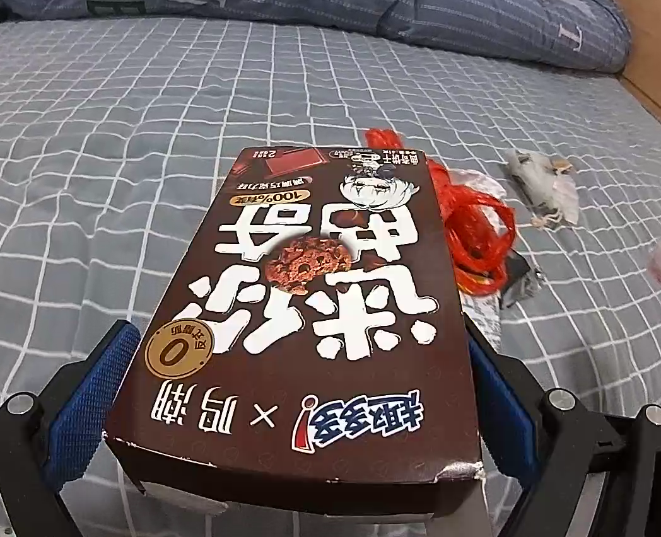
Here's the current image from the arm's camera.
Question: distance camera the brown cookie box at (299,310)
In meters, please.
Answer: 0.105 metres

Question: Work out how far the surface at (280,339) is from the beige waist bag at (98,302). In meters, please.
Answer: I can't answer that: there isn't a beige waist bag in the photo.

